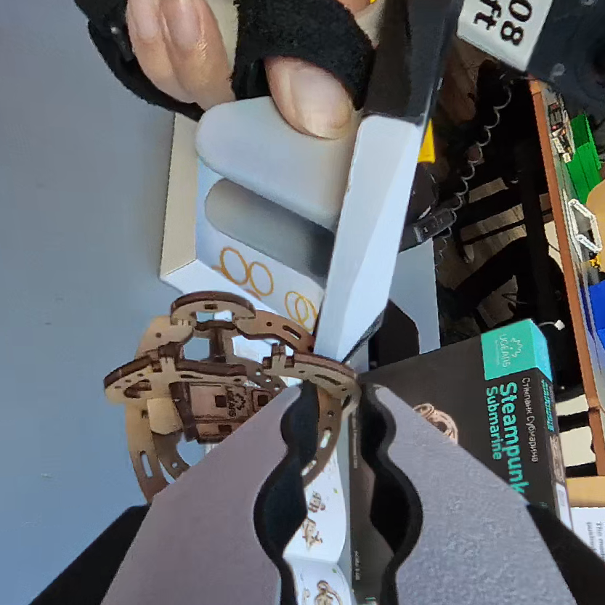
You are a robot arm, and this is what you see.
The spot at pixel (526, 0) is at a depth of 22.5 centimeters.
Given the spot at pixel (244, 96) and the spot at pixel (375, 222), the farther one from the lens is the spot at pixel (244, 96).
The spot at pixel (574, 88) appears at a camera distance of 23.2 centimeters.
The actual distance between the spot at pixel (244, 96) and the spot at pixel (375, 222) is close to 5.5 centimeters.
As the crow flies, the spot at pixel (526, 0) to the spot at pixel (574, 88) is 3.4 centimeters.
